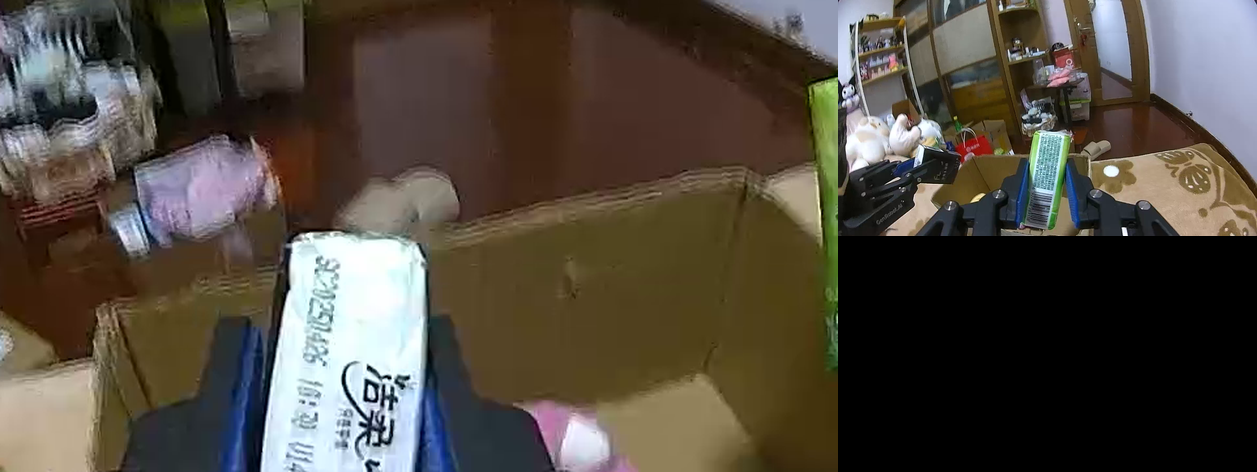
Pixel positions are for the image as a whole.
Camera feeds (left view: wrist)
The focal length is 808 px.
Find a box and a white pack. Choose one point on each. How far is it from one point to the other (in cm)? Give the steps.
Box: at (635, 289), depth ≈ 29.4 cm
White pack: at (341, 394), depth ≈ 9.3 cm
Difference in the image plane ≈ 11.9 cm
Depth difference = 29.4 - 9.3 = 20.1 cm
Total distance = sqrt(difference in the image plane^2 + depth difference^2) = sqrt(11.9^2 + 20.1^2) = 23.4 cm
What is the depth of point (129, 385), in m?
0.255
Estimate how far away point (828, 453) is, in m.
0.238
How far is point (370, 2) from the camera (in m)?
2.028
